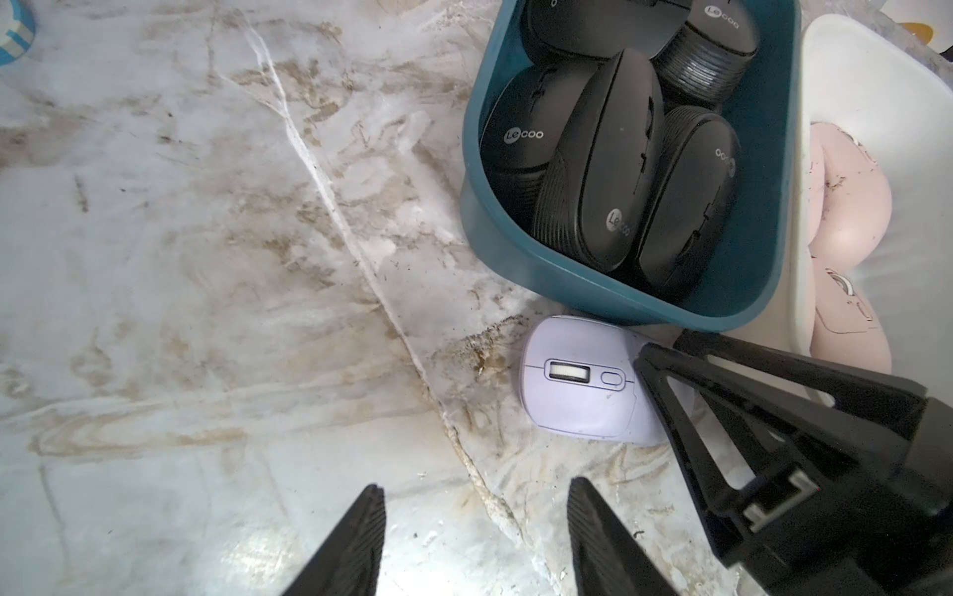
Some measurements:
Is the black mouse at 597,181 still farther away than 20 cm along the line the tool tip is pointing? Return a boolean.
=> false
to reach the teal bin at 732,292 the gripper should move how much each direction in its frame
=> right 13.4 cm / up 1.8 cm / forward 9.4 cm
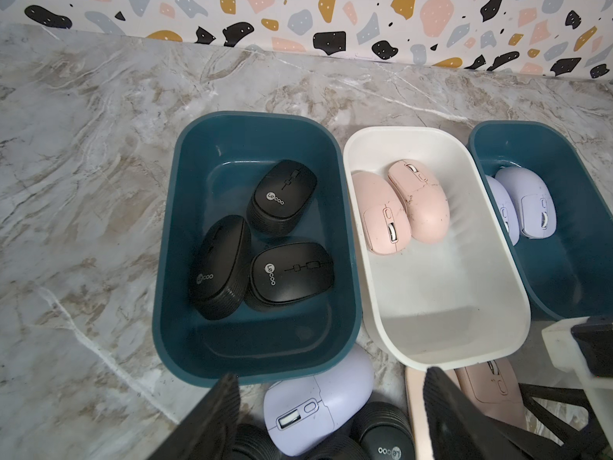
Is the teal bin at 291,342 still farther away than 5 cm along the line the tool tip is pointing? Return a boolean.
=> true
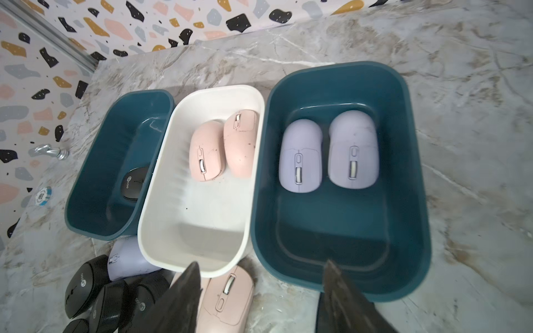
Is the teal bin at 365,228 still farther away than 26 cm along the line the tool tip is pointing? Return a boolean.
=> false
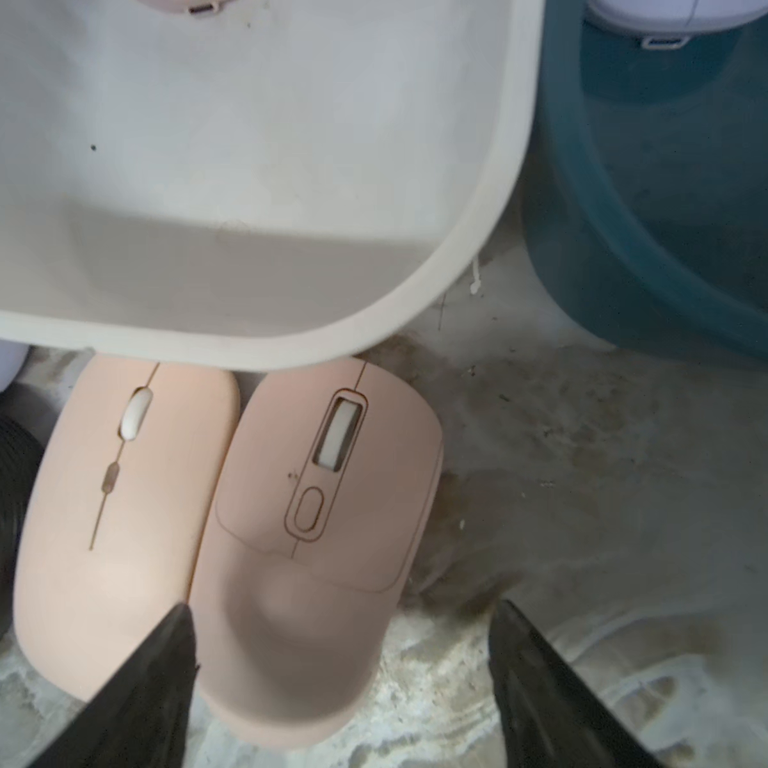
Is the teal bin at 747,171 still farther away than 17 cm along the line the tool tip is pointing? Return a boolean.
=> false
